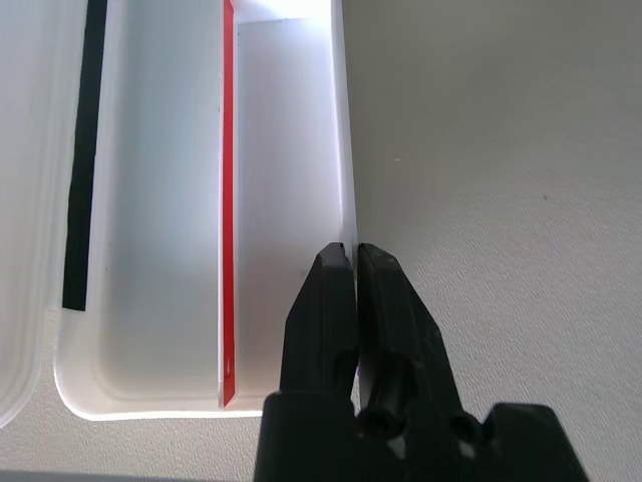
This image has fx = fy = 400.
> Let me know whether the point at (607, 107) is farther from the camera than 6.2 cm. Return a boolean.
true
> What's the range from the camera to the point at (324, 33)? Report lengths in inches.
5.3 in
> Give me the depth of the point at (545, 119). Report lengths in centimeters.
12.5 cm
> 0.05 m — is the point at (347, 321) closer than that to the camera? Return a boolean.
false
